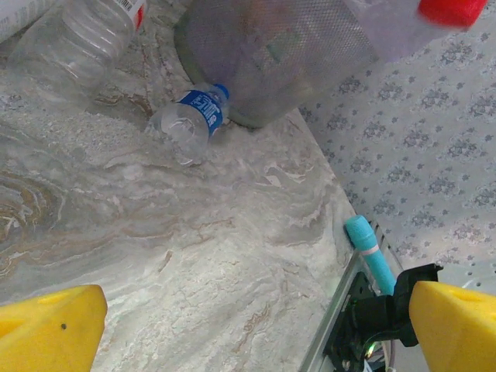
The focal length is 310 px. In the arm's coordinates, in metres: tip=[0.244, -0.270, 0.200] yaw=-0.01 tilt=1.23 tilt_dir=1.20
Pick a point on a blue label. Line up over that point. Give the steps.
Blue label: at (198, 100)
Spot straight below the gripper: (57, 356)
Error right in the image ≈ 0.037 m
Error up in the image ≈ 0.240 m
Image right, in the arm's axes = (cos(yaw), sin(yaw)) = (cos(-0.01), sin(-0.01)) = (1.000, -0.010)
Image up, in the arm's axes = (-sin(yaw), cos(yaw)) = (0.010, 1.000)
Move = error right × image right + error up × image up = 0.037 × (1.000, -0.010) + 0.240 × (0.010, 1.000) = (0.039, 0.240) m
Target = tip + move = (0.244, -0.270) + (0.039, 0.240) = (0.283, -0.030) m
Length of the move = √(0.039² + 0.240²) = 0.243 m
Lined up to begin with (within 0.02 m)? 0.243 ≥ 0.02, so no
